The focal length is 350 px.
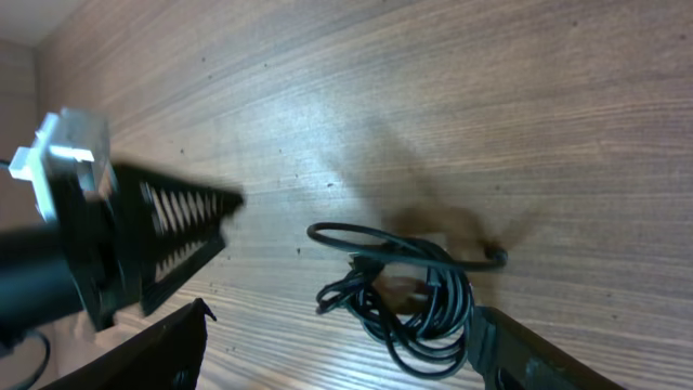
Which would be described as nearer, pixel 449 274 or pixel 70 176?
pixel 70 176

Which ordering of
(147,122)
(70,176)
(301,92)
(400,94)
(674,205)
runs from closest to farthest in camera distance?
(70,176) → (674,205) → (400,94) → (301,92) → (147,122)

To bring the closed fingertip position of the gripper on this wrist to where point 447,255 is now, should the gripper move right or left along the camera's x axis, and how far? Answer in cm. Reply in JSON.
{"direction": "right", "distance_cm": 8.6}

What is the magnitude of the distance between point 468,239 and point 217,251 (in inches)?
8.03

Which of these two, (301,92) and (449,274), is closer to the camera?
(449,274)

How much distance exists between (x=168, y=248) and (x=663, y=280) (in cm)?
31.3

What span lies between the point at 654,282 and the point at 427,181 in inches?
6.66

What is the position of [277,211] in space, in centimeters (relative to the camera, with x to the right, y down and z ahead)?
(-7.5, 2.0, 40.7)

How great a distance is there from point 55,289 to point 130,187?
2.44 inches

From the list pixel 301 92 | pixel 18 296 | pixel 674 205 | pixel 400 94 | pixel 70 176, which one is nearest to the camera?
pixel 18 296

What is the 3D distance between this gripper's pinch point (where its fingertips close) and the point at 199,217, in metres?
0.157

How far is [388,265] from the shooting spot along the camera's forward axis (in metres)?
0.334

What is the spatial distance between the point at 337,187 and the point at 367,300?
0.115m

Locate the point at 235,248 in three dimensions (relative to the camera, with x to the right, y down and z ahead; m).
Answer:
(-0.138, 0.070, 0.449)

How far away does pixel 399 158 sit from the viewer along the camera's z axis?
324 mm

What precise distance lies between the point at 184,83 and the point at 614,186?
508 mm

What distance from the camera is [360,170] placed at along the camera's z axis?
0.346 metres

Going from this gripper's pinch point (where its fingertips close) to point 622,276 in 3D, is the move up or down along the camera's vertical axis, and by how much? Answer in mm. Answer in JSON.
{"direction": "down", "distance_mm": 22}

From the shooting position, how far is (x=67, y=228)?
17.3 cm

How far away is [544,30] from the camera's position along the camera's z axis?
25.8cm

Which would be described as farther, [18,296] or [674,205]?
[674,205]

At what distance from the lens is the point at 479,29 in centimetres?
28.2

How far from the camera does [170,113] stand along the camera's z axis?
0.516 meters

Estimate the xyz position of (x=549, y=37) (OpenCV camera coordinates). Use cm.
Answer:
(15.2, -11.5, 25.6)

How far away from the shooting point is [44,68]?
76.8 cm

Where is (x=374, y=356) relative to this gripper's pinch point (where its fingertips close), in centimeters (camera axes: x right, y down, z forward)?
(3.1, 12.6, 25.1)

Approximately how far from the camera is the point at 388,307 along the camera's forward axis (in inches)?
13.11
